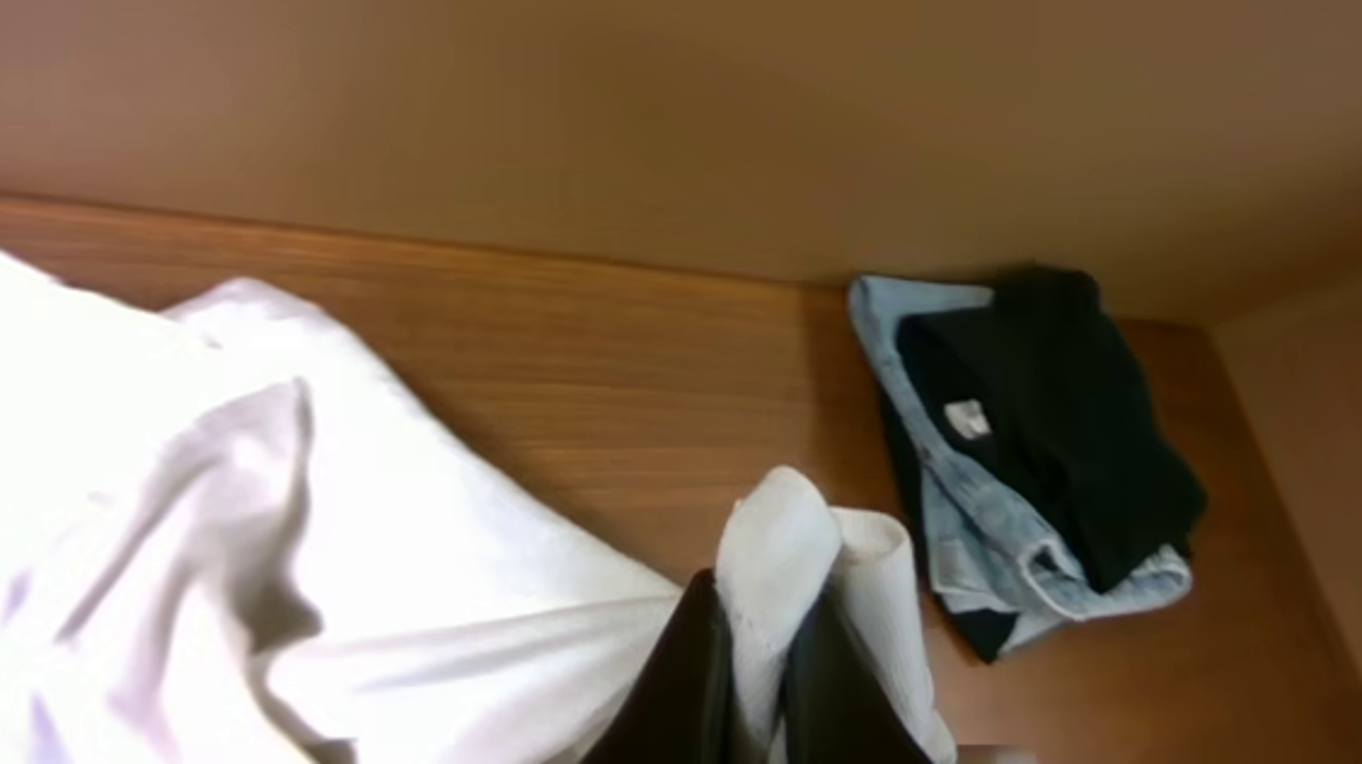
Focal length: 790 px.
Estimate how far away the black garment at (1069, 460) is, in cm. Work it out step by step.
Actual size ~ 21.3 cm
Edge pixels: (991, 308), (1129, 575)
Apparent size = sqrt((1129 - 991)**2 + (575 - 308)**2) = 301 px
Depth = focal length * actual size / apparent size = 790 * 21.3 / 301 = 55.9 cm
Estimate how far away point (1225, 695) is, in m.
0.66
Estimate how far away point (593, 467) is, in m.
0.49
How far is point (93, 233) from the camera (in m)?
0.42
